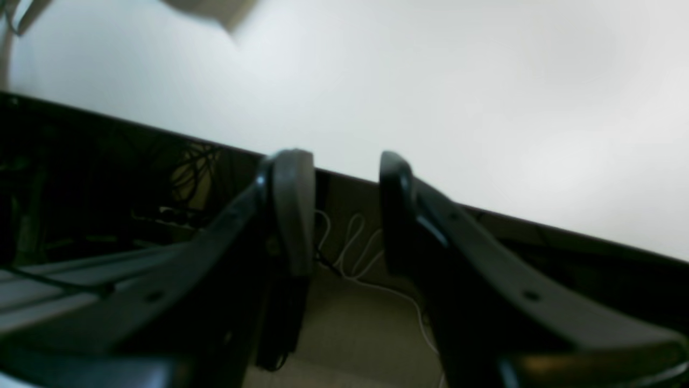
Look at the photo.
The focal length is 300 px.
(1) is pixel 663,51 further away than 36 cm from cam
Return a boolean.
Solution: False
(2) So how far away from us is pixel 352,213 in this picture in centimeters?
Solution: Approximately 97.3 cm.
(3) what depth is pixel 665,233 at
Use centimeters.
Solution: Approximately 21.4 cm.
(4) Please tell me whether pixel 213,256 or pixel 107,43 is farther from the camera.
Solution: Pixel 107,43.
